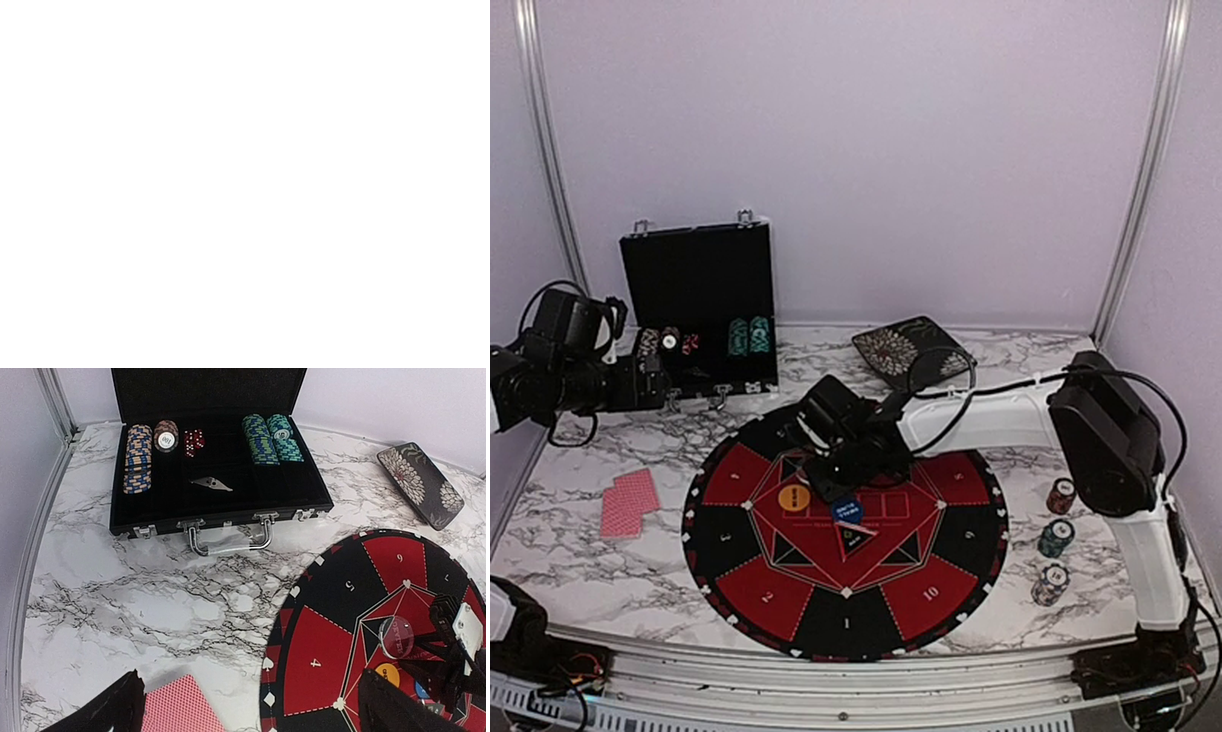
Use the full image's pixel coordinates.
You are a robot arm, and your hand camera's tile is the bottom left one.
In the real scene, the cards located at (x=178, y=704) and the case located at (x=229, y=497) are separated by 27.0 cm, point to point.
In the real scene, pixel (x=426, y=407) and pixel (x=316, y=421) are separated by 26.4 cm, point to point.
In the real scene, pixel (x=275, y=685) and pixel (x=415, y=510) are separated by 40.3 cm, point to point.
In the real scene, pixel (x=239, y=638) and pixel (x=423, y=573) are separated by 31.6 cm, point to point.
Of pixel (x=239, y=638) and the cards located at (x=178, y=704), the one with the larger depth is pixel (x=239, y=638).
